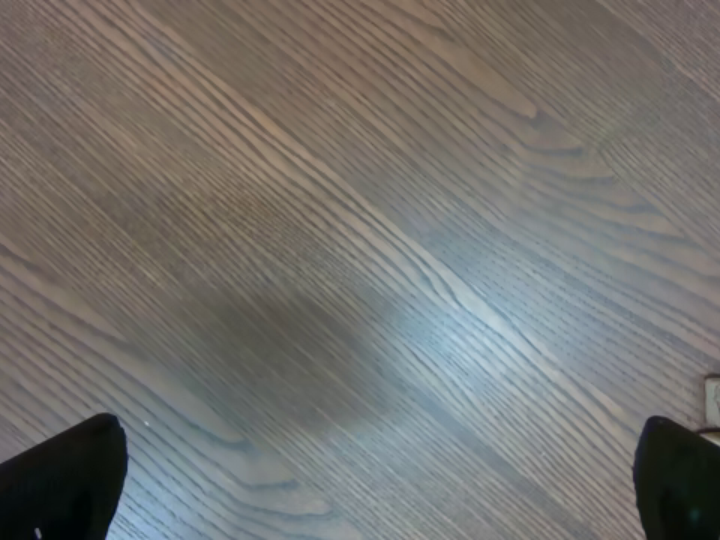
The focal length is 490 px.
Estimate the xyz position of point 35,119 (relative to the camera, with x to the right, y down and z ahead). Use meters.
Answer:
(-0.204, -0.095, 0.309)

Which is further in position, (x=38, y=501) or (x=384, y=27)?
(x=384, y=27)

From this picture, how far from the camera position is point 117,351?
30.2 centimetres

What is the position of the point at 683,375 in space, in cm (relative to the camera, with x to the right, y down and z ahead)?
(21.8, 7.1, 31.9)

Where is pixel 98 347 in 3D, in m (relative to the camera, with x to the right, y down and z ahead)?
(-0.160, 0.047, 0.301)

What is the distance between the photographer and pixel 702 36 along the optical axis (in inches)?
13.33

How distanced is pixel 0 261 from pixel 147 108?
13.0cm

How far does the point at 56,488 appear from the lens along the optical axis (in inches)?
2.82

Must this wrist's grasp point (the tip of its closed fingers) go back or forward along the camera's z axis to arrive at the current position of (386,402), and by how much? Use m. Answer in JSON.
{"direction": "forward", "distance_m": 0.213}

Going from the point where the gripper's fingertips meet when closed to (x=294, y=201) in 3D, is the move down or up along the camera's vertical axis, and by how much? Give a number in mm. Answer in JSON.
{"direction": "up", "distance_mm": 78}

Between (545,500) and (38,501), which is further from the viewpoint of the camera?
(545,500)

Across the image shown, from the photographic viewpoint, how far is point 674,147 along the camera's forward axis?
33.1cm

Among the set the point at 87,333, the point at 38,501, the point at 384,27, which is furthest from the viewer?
the point at 384,27

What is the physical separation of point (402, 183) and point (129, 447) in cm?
25.5

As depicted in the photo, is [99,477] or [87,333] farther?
[87,333]

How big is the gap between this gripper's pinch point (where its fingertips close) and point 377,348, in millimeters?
216

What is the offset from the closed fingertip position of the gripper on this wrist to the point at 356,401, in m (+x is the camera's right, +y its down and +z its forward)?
(-0.004, 0.049, 0.212)

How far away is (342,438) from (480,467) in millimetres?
90

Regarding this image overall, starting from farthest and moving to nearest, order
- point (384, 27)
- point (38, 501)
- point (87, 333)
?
1. point (384, 27)
2. point (87, 333)
3. point (38, 501)

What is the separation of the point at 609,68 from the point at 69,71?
360 millimetres

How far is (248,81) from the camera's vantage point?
319 millimetres

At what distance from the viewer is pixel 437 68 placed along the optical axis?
327 millimetres

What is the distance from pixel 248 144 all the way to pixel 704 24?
0.33 m

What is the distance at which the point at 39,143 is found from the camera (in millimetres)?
308

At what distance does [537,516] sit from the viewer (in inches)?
12.09

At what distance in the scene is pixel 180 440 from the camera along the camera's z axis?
0.30 m

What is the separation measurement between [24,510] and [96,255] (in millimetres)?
270
